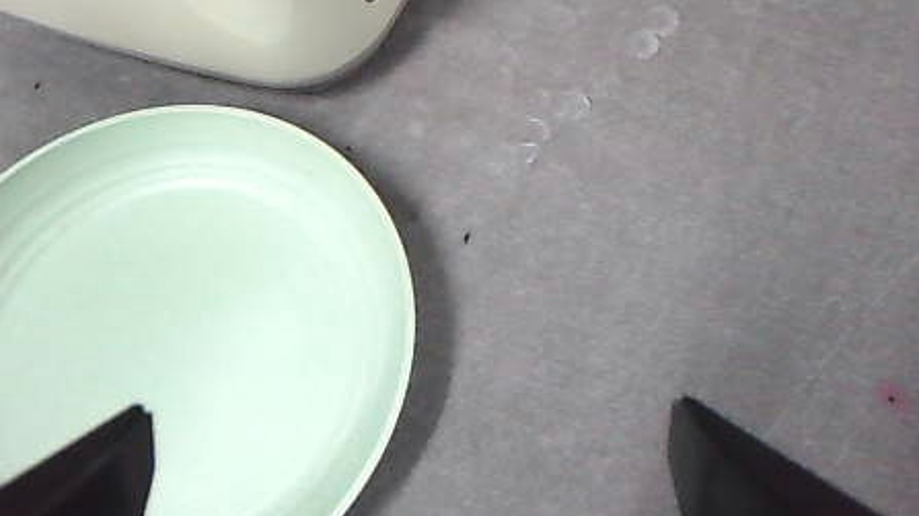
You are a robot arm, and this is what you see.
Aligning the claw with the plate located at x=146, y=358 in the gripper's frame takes 10.3 cm to the left and 11.2 cm down.
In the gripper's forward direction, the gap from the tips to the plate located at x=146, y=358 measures 21.0 cm.
